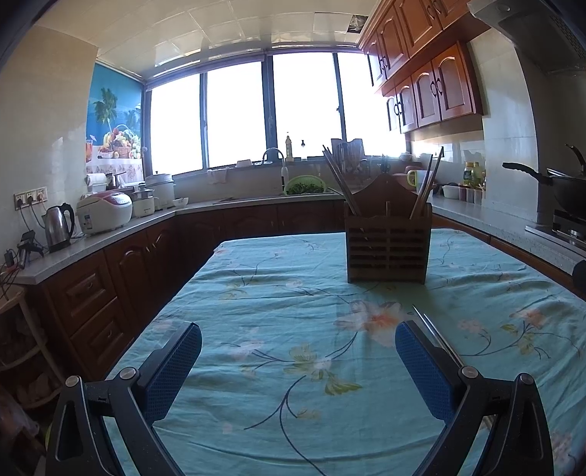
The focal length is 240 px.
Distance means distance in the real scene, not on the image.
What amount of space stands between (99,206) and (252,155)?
151.9 cm

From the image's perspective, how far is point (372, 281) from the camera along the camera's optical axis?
1.387 feet

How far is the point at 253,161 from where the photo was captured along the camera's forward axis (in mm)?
2178

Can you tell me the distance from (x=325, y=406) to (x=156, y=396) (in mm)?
178

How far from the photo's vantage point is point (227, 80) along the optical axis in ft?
6.340

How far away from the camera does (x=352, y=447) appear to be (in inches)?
5.23

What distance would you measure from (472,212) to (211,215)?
1.487m

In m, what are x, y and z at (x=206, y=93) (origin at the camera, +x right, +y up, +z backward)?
(-0.862, 1.449, -1.951)

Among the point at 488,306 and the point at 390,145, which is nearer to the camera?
the point at 488,306

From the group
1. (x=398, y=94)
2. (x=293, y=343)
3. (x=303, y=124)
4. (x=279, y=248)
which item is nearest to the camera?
(x=293, y=343)

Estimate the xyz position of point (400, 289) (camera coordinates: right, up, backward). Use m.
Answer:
(0.189, -0.088, -0.384)

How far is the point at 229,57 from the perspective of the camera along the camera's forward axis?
1.793 m

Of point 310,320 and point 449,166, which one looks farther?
point 449,166

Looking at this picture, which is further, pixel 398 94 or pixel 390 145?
pixel 390 145

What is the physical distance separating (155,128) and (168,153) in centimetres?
34.1

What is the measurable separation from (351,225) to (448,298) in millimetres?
215

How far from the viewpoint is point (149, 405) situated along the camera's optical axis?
2.07 inches

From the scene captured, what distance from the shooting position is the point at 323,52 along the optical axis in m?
1.838

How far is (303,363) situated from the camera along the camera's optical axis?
0.242 meters

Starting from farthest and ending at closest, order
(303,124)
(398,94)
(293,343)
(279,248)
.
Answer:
(303,124) > (398,94) > (279,248) > (293,343)

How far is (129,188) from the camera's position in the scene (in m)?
1.575

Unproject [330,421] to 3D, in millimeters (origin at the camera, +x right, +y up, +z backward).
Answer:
(33, -161, -162)

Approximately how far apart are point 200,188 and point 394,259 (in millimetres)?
2051
